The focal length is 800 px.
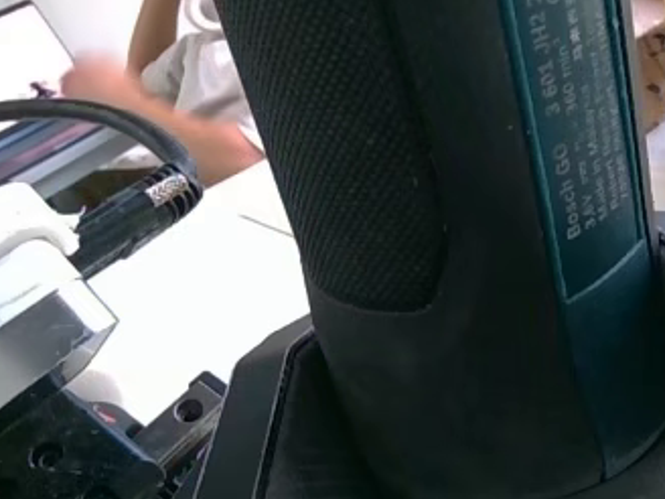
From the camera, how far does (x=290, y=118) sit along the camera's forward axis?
6.3 cm

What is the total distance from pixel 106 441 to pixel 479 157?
0.117 m

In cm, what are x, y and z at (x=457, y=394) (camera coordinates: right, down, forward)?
(1.1, 1.3, 6.9)

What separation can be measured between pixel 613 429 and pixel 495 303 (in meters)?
0.019

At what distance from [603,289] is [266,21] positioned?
3.5 centimetres

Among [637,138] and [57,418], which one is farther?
[57,418]

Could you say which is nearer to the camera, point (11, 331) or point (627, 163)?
point (627, 163)

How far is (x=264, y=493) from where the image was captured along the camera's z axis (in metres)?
0.065

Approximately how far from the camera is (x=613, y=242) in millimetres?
66

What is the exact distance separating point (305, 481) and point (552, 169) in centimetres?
3.5

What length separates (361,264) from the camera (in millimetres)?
66

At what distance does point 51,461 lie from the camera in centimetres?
15.0

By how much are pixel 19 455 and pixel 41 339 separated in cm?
3.3

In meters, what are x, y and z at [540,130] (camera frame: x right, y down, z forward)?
(0.016, -0.009, 0.060)

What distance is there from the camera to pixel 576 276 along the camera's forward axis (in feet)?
0.212

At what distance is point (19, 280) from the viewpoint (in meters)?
0.125

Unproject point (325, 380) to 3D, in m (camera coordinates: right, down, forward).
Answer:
(-0.001, 0.013, 0.083)

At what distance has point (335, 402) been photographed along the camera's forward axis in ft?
0.272

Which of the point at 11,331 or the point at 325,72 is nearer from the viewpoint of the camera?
the point at 325,72

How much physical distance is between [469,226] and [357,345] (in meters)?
0.017

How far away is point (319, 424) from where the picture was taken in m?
0.078
